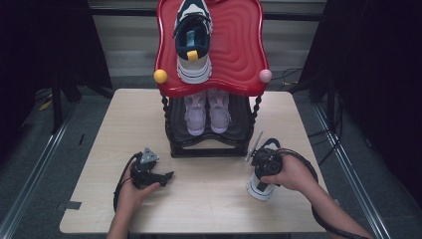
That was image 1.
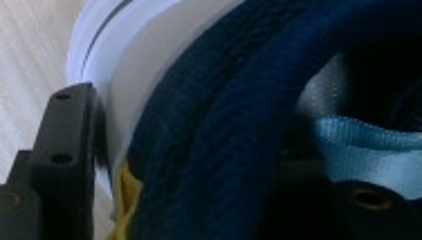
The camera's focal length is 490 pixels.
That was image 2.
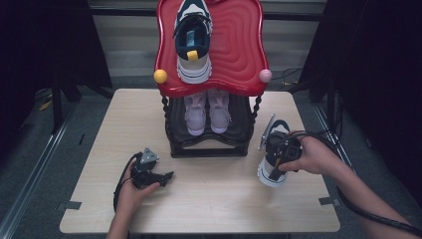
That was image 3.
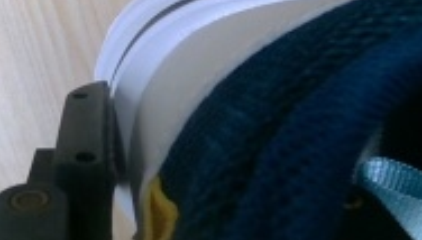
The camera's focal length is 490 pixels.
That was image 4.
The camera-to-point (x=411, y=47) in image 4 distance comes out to 7.3 centimeters.
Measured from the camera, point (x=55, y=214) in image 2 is 7.5 centimeters away.
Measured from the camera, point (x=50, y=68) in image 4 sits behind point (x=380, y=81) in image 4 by 14.8 centimeters.
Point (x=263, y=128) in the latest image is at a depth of 7.1 centimeters.
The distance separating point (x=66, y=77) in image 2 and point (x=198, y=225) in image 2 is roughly 9.4 centimeters.
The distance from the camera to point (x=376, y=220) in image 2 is 7.2 centimeters.
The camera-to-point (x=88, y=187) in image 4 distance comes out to 8.2 centimeters.
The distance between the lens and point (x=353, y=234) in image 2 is 6.9 centimeters.
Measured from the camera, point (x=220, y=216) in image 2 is 6.8 centimeters away.
